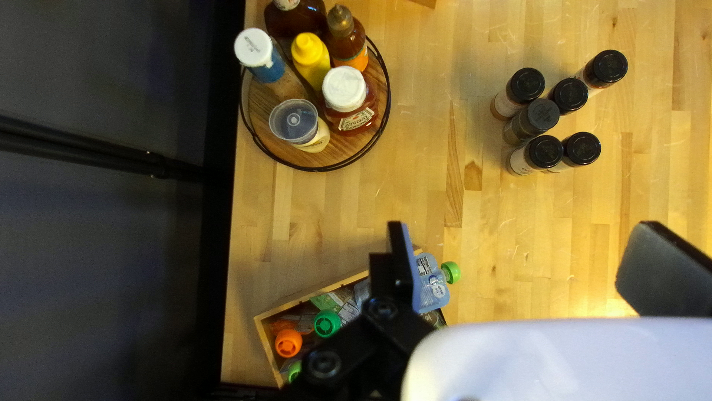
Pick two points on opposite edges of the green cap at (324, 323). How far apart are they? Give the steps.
Real size ≈ 3.5 cm
Edges: (315, 330), (337, 315)
Size in the image = √((337 - 315)² + (330 - 315)²) = 27 px
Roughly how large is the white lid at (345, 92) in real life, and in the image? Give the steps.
Real size ≈ 5.2 cm
Edges: (338, 67), (351, 110)
Size in the image = √((351 - 338)² + (110 - 67)²) = 45 px
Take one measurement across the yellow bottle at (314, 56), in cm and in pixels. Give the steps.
Real size ≈ 4.8 cm
Edges: (298, 71), (326, 46)
Size in the image = √((326 - 298)² + (71 - 46)²) = 38 px
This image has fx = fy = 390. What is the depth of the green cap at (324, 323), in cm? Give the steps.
Distance = focal length × real size / size in the image = 390 × 3.5 / 27 = 50.6 cm
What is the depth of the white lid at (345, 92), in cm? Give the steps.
Distance = focal length × real size / size in the image = 390 × 5.2 / 45 = 45.1 cm
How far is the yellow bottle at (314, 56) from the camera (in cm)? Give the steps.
Distance = focal length × real size / size in the image = 390 × 4.8 / 38 = 49.3 cm
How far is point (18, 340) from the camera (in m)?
0.462
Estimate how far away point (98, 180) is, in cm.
57.8
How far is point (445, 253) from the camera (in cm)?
62.8
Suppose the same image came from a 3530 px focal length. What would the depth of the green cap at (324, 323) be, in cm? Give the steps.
Distance = focal length × real size / size in the image = 3530 × 3.5 / 27 = 457.6 cm
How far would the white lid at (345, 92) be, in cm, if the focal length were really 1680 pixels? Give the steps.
Distance = focal length × real size / size in the image = 1680 × 5.2 / 45 = 194.1 cm
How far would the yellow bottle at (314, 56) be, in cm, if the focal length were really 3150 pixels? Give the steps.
Distance = focal length × real size / size in the image = 3150 × 4.8 / 38 = 397.9 cm
